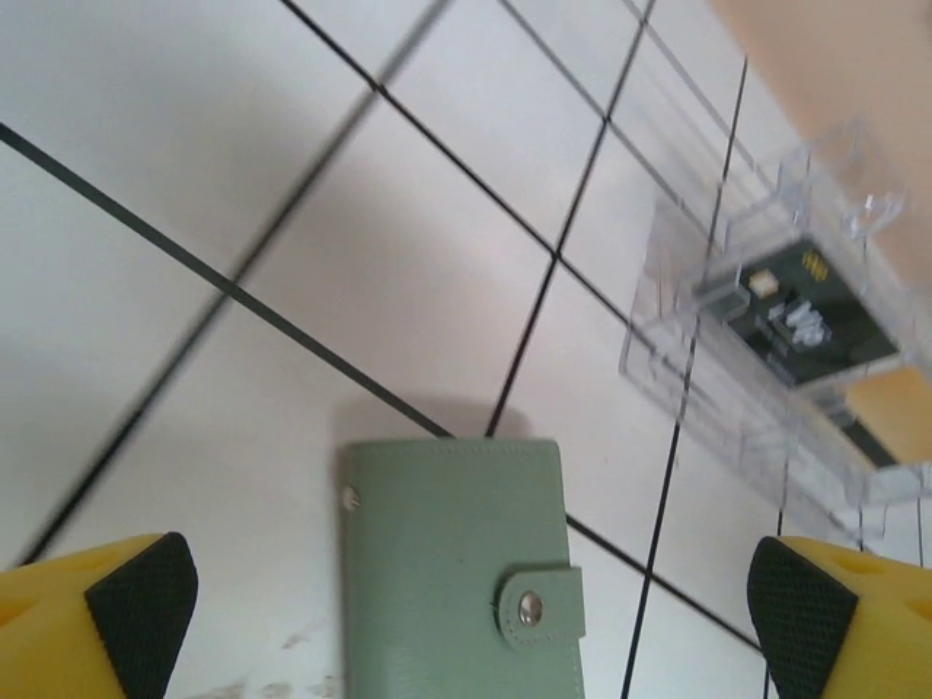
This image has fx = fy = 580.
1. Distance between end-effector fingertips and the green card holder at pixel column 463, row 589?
79 mm
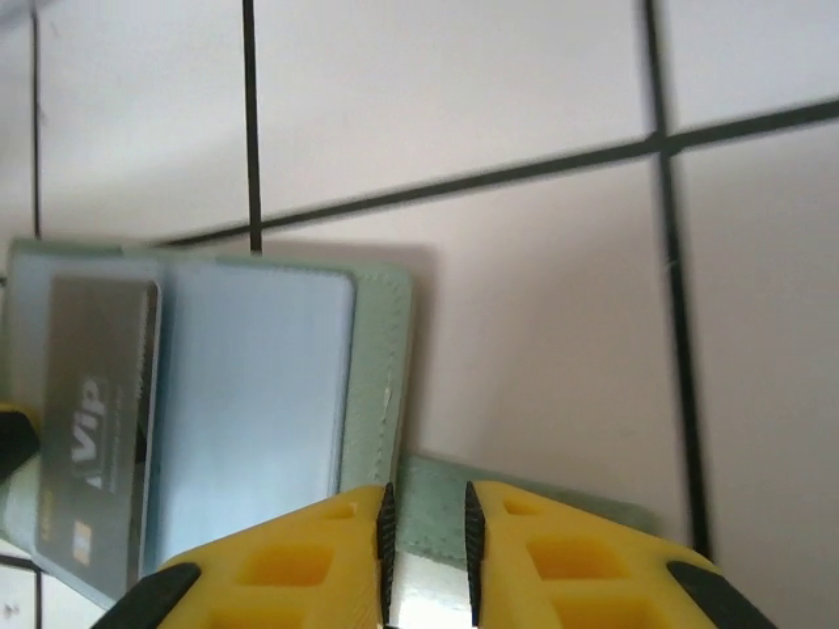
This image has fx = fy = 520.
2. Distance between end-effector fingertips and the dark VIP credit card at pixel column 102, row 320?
112 mm
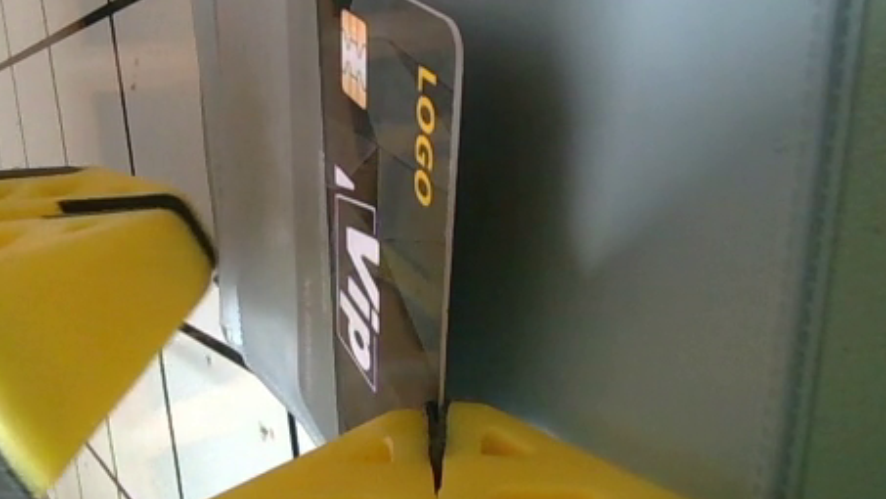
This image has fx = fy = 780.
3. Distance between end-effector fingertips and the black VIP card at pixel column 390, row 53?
48 mm
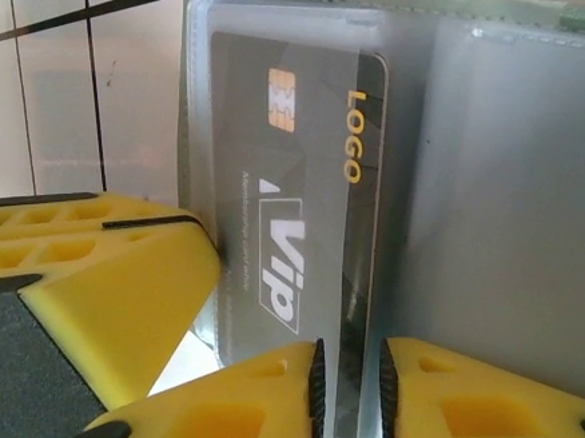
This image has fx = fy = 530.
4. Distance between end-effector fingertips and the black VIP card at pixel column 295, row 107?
48 mm
